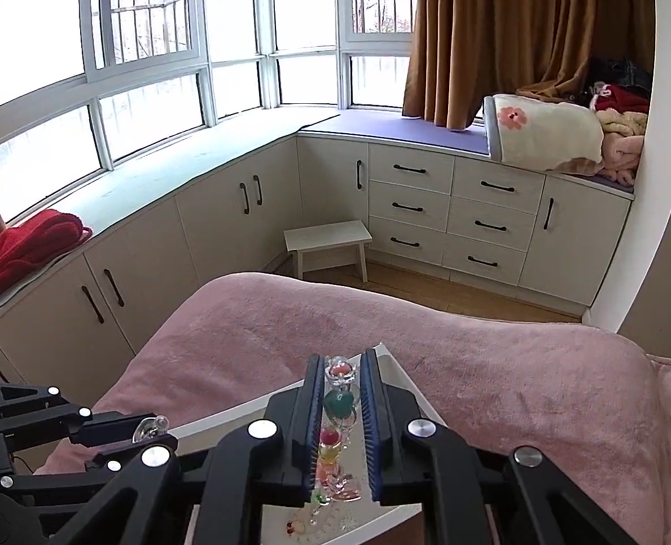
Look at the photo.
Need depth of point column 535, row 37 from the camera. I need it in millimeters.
Point column 535, row 37 sits 1109 millimeters from the camera.
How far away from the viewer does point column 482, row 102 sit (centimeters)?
Looking through the camera, point column 482, row 102 is about 139.1 centimeters away.
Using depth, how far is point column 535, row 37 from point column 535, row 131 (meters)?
Point column 535, row 131 lies at a distance from point column 535, row 37 of about 0.655 meters.
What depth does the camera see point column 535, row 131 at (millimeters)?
The distance from the camera to point column 535, row 131 is 960 millimeters.
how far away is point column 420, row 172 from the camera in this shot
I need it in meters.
The camera sees point column 420, row 172 at a depth of 1.290 meters.
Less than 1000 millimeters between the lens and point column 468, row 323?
Yep.
